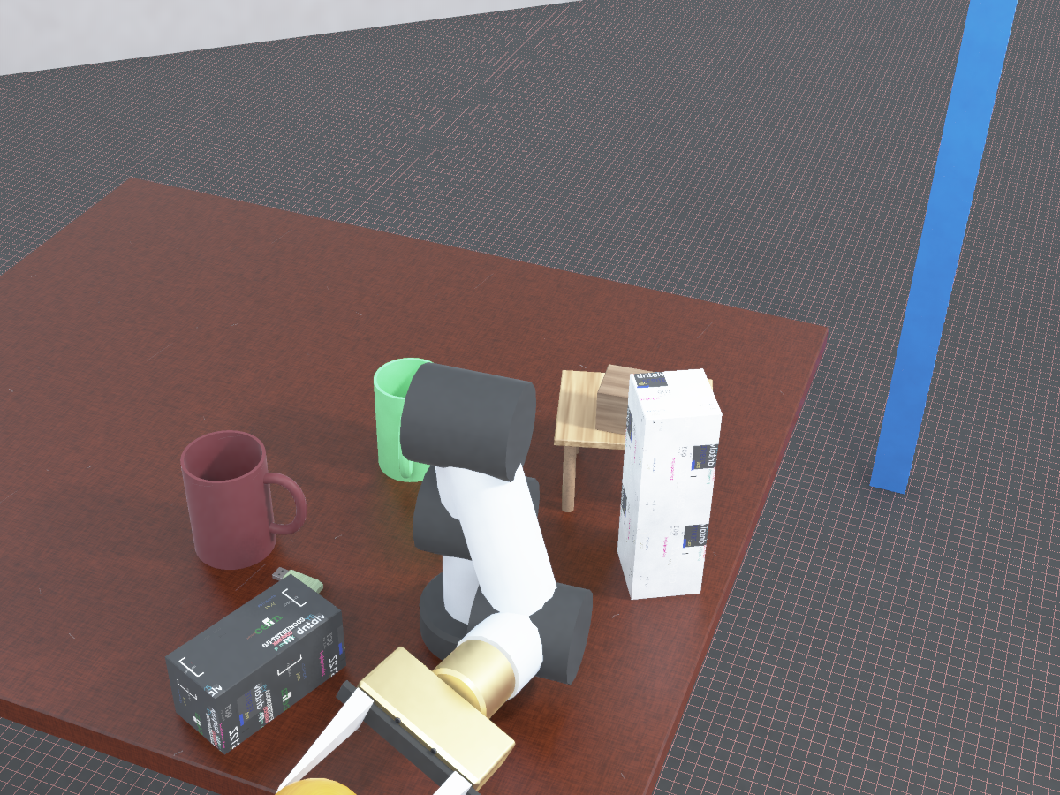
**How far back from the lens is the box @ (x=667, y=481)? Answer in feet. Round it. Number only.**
4

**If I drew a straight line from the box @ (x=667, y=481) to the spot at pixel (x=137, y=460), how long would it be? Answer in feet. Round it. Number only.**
2

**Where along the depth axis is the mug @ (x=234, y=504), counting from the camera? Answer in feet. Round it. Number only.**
4

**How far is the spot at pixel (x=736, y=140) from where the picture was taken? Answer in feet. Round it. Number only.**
12

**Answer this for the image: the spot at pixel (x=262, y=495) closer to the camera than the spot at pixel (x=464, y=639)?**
nope

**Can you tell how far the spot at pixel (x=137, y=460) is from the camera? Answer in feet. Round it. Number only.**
5

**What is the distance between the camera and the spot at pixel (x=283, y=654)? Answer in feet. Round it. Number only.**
4

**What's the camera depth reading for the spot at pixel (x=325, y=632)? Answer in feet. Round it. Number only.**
4

